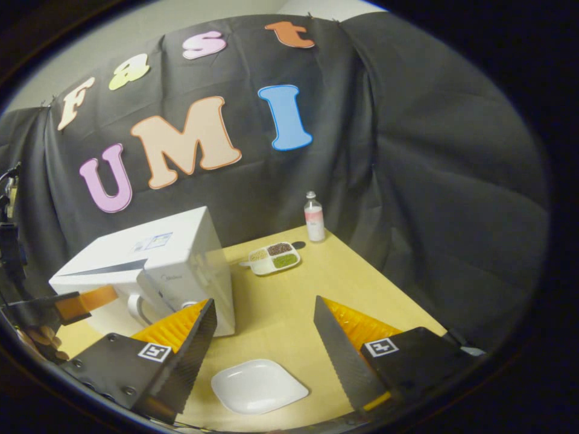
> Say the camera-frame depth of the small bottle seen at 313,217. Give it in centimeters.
Roughly 62.5 cm
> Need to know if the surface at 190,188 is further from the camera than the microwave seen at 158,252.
Yes
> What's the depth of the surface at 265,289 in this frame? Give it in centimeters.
Roughly 47.7 cm
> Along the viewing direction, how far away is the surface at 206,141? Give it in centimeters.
Roughly 57.2 cm
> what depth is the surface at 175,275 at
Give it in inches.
Roughly 9.2 in
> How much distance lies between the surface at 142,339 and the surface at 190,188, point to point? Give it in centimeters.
Roughly 65.4 cm
